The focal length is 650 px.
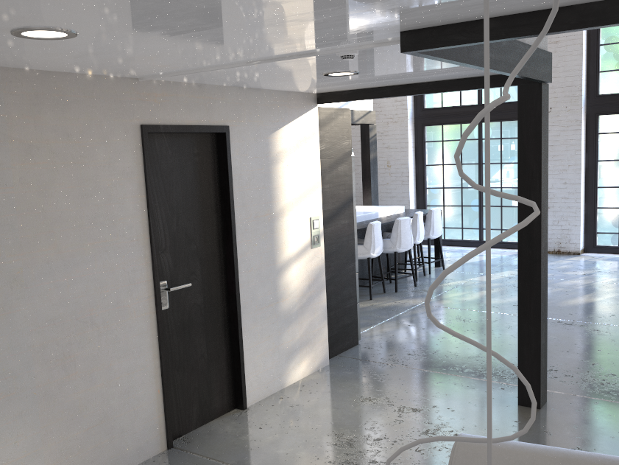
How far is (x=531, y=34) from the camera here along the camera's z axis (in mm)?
2353

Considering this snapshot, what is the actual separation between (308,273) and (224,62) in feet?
7.70

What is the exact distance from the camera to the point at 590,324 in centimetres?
640

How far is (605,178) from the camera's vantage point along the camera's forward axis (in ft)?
33.7

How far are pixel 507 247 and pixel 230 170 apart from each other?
7919mm

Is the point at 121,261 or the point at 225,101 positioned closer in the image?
the point at 121,261

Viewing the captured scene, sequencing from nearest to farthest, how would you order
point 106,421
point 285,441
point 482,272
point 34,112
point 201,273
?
1. point 34,112
2. point 106,421
3. point 285,441
4. point 201,273
5. point 482,272

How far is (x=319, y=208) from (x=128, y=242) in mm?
1959

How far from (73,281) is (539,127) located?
2.99 m

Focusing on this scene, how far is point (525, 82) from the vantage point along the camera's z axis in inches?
171

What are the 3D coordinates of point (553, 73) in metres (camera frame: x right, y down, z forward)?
(3.85, -2.51, 10.25)

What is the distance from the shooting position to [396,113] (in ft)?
39.2

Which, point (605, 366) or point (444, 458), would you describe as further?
point (605, 366)

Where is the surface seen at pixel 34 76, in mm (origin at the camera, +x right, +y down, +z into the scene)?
(-1376, -782, 3339)

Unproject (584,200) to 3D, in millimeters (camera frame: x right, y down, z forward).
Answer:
(4425, -522, 10398)

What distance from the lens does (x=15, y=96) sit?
10.7 ft

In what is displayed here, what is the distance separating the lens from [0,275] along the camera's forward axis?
3220 mm

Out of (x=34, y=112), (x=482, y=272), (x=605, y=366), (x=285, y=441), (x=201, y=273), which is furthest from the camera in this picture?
(x=482, y=272)

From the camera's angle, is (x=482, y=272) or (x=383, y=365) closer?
(x=383, y=365)

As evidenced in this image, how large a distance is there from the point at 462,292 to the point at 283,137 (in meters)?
4.02

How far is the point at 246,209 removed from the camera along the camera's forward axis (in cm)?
467

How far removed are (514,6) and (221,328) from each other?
10.0 ft

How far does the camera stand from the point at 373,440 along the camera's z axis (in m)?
4.09
